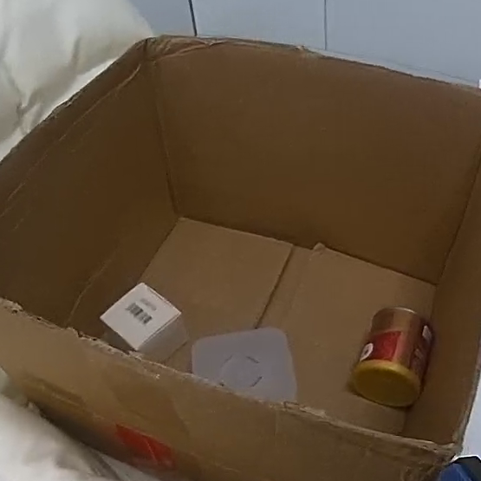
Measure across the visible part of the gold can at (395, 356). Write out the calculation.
Real span ≈ 8.0 cm
Opposite edges: (376, 404), (414, 311)
Apparent span = √((414 - 376)² + (404 - 311)²) = 100 px
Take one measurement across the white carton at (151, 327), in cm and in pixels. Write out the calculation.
Real span ≈ 6.4 cm
Opposite edges: (123, 296), (174, 352)
Apparent span = √((174 - 123)² + (352 - 296)²) = 76 px
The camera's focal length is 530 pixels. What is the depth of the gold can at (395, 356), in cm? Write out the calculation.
Distance = focal length · real span / apparent span = 530 · 8.0 / 100 = 42.4 cm
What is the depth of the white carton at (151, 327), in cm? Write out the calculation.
Distance = focal length · real span / apparent span = 530 · 6.4 / 76 = 44.6 cm
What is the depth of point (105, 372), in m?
0.25
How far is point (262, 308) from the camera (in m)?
0.49
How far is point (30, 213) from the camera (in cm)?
36.1
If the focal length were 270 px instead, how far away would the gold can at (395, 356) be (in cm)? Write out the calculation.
Distance = focal length · real span / apparent span = 270 · 8.0 / 100 = 21.6 cm
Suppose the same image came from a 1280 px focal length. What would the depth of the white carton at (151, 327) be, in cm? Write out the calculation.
Distance = focal length · real span / apparent span = 1280 · 6.4 / 76 = 107.8 cm
